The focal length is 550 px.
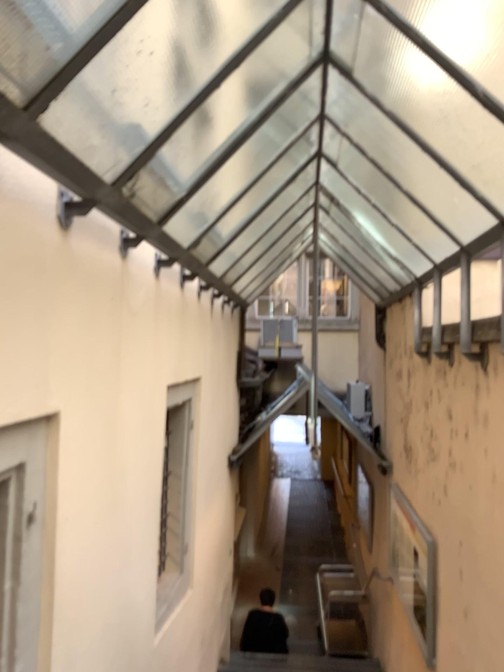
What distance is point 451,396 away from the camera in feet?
11.1

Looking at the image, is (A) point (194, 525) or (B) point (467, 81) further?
(A) point (194, 525)

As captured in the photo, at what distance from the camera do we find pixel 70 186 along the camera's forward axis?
1703 millimetres

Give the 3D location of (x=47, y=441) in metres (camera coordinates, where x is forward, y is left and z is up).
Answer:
(1.92, 0.72, -0.37)

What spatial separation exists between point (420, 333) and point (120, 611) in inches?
108

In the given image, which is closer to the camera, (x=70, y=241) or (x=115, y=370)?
(x=70, y=241)

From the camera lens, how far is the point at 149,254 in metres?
2.93

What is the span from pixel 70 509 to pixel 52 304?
78 cm

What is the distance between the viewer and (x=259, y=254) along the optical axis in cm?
440

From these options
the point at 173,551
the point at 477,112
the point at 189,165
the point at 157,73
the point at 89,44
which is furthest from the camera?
the point at 173,551

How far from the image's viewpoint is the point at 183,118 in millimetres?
1944

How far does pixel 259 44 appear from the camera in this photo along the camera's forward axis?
1.92 m

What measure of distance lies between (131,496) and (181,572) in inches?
72.0

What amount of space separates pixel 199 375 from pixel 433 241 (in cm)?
219

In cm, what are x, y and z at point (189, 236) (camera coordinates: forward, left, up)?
(306, 36, 54)

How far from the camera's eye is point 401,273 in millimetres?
4172

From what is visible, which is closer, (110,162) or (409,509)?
(110,162)

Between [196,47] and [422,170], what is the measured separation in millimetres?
1182

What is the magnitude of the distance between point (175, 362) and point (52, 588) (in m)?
1.93

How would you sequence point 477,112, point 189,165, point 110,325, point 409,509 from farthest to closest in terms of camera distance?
point 409,509 → point 110,325 → point 189,165 → point 477,112

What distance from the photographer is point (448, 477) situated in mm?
3463

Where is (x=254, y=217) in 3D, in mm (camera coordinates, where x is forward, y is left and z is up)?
(3666, -10, 772)

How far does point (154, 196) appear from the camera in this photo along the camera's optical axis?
228cm
